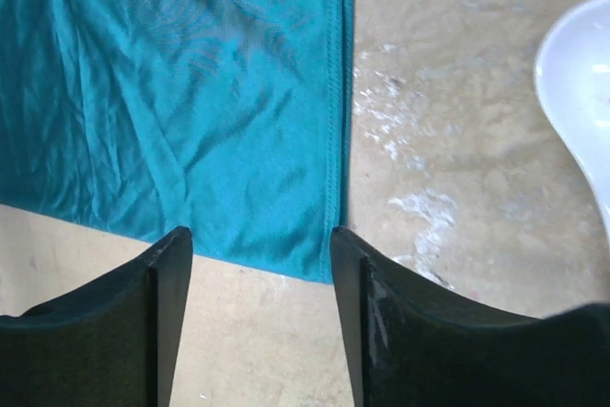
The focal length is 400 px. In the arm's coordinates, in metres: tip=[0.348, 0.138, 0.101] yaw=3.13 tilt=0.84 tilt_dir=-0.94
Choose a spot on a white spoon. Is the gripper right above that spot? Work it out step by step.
White spoon: pixel (592, 57)
Spot straight below the gripper: (353, 185)
Error right in the picture ≈ 0.094 m
Error up in the picture ≈ 0.063 m
Picture right, in the arm's axes = (cos(yaw), sin(yaw)) = (cos(3.13), sin(3.13)) = (-1.000, 0.012)
Picture up, in the arm's axes = (-sin(yaw), cos(yaw)) = (-0.012, -1.000)
Move = error right · picture right + error up · picture up = 0.094 · (-1.000, 0.012) + 0.063 · (-0.012, -1.000) = (-0.095, -0.062) m
New position = tip + move = (0.348, 0.138) + (-0.095, -0.062) = (0.253, 0.076) m
Length of the move = √((-0.095)² + (-0.062)²) = 0.113 m
Lined up (within 0.02 m)? 0.113 ≥ 0.02, so no
